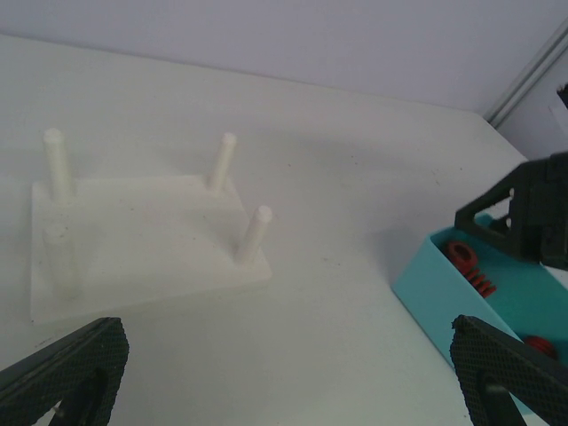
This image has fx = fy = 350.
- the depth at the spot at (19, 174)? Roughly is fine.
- 28 cm
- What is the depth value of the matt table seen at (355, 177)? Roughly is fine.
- 43 cm
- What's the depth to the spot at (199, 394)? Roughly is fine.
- 21 cm
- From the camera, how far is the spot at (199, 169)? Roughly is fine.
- 35 cm
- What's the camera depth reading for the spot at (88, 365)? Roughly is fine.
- 8 cm
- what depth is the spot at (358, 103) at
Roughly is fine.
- 57 cm
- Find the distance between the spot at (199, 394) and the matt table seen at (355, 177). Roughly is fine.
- 30 cm
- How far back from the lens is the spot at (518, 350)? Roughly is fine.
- 7 cm
